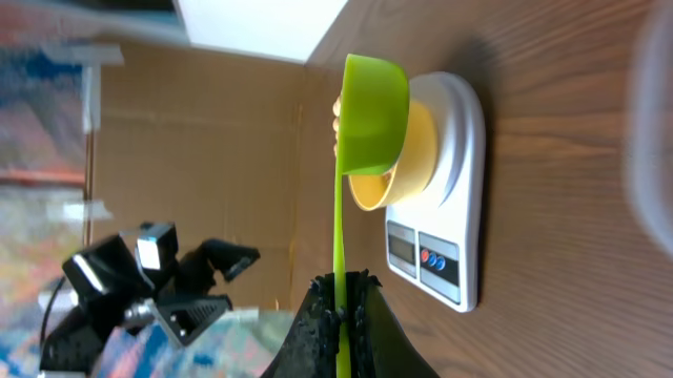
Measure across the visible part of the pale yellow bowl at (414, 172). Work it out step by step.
Real size: about 10.2 cm
Edges: (364, 209), (434, 125)
Size in the image = sqrt((434 - 364)^2 + (209 - 125)^2) = 109 px
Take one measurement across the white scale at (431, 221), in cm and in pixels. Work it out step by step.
Real size: about 21.5 cm
Edges: (429, 293), (441, 72)
Size in the image = sqrt((441 - 429)^2 + (293 - 72)^2) = 221 px
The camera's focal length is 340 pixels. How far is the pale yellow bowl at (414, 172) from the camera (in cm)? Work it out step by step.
Distance from the camera = focal length * real size / size in the image = 340 * 10.2 / 109 = 31.8 cm
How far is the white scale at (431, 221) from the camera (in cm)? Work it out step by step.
Distance from the camera = focal length * real size / size in the image = 340 * 21.5 / 221 = 33.1 cm
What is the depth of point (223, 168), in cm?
105.3
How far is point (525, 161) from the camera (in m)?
0.256
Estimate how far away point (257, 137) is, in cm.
107.4
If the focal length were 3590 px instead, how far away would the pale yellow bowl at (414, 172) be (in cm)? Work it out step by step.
Distance from the camera = focal length * real size / size in the image = 3590 * 10.2 / 109 = 335.9 cm
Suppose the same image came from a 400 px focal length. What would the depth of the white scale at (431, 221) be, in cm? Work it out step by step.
Distance from the camera = focal length * real size / size in the image = 400 * 21.5 / 221 = 38.9 cm
